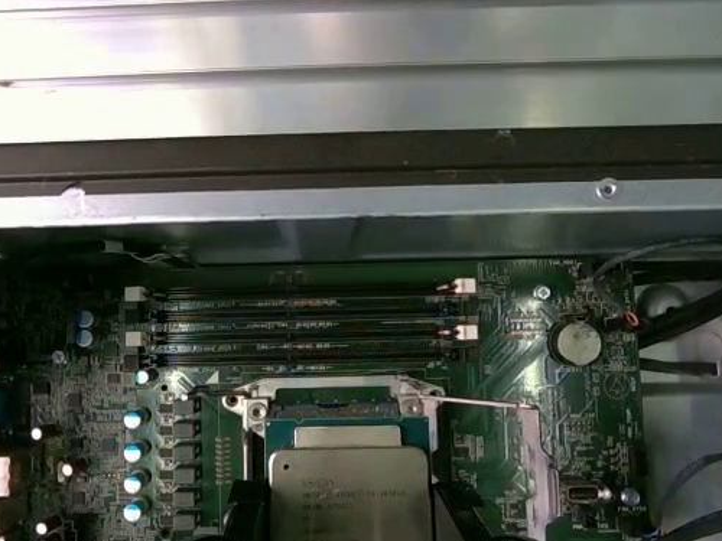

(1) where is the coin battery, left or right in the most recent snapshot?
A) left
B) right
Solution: B
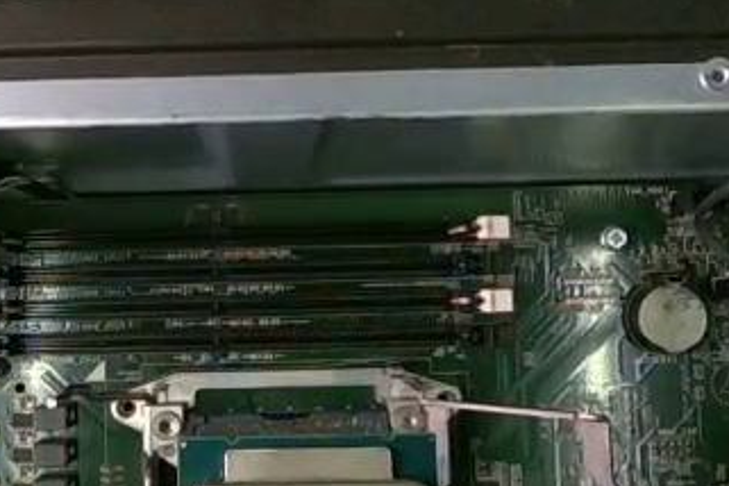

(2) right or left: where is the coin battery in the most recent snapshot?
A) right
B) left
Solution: A
